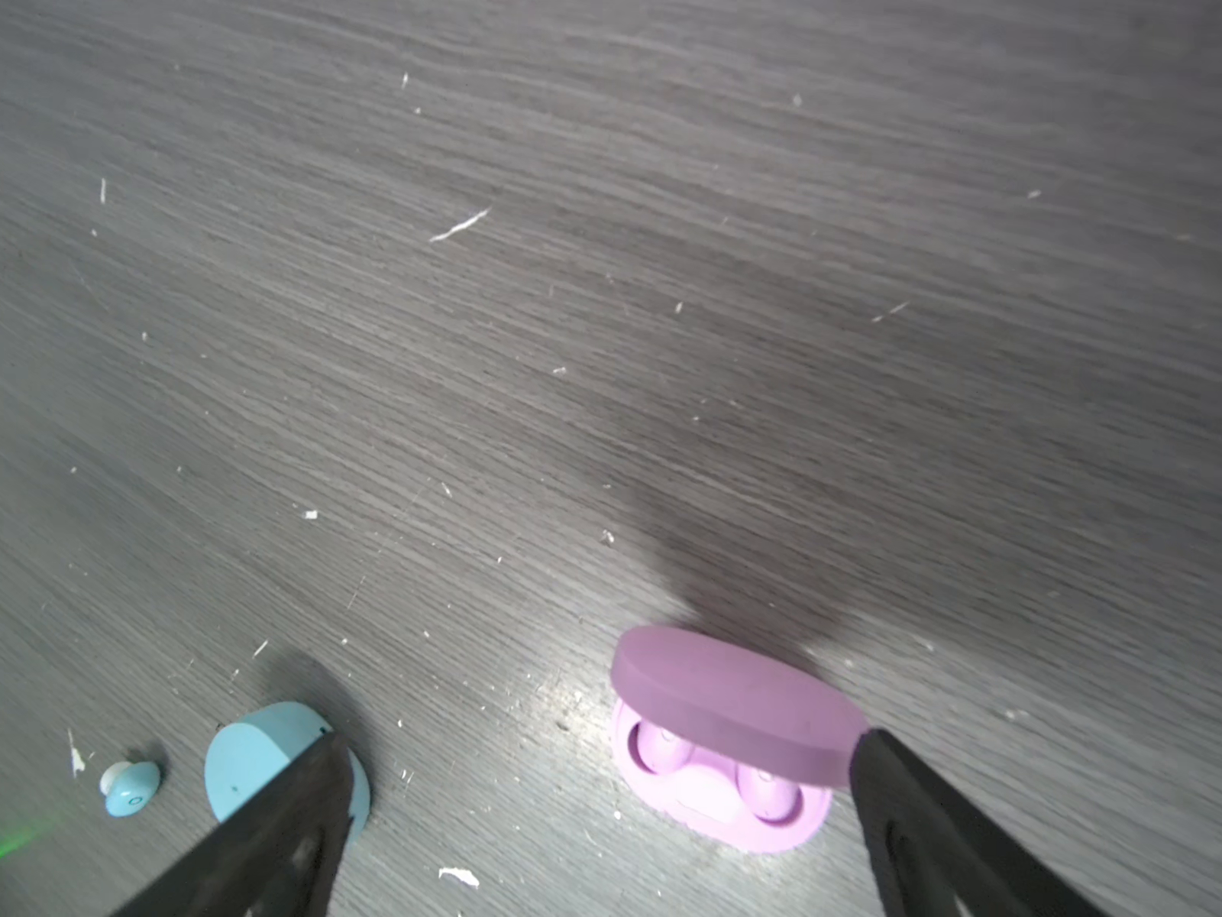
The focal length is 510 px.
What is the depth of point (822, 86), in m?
0.147
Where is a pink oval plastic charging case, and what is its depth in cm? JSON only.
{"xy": [733, 733], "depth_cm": 10.6}
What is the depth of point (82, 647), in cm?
23.8
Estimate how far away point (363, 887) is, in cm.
19.4
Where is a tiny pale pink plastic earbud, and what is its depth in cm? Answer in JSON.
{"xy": [769, 794], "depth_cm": 12.6}
